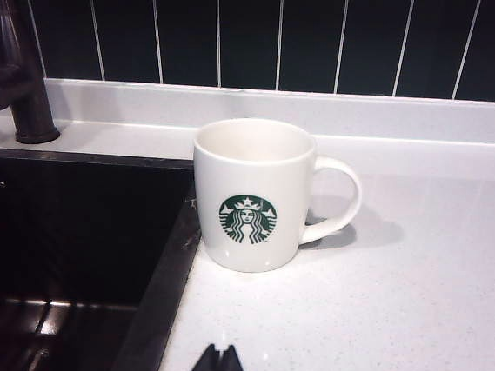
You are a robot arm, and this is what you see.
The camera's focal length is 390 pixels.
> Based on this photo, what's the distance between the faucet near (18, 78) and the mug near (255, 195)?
roughly 34.8 centimetres
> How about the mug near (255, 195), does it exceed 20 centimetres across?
no
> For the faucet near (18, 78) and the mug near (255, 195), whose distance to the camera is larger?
The faucet is more distant.
